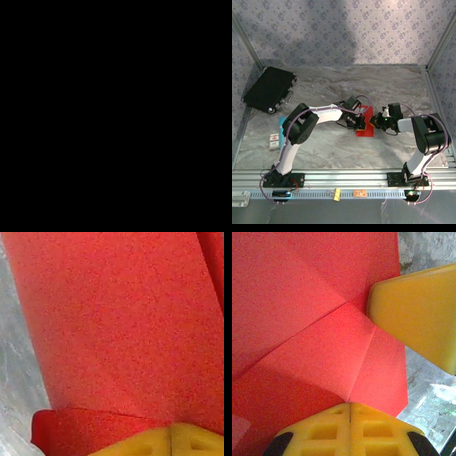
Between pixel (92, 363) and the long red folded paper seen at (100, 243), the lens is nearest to the long red folded paper seen at (100, 243).
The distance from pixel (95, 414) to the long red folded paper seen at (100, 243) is 2.1 in.
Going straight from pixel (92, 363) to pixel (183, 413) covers 1.5 in.
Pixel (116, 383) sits 4.5 in from the camera.
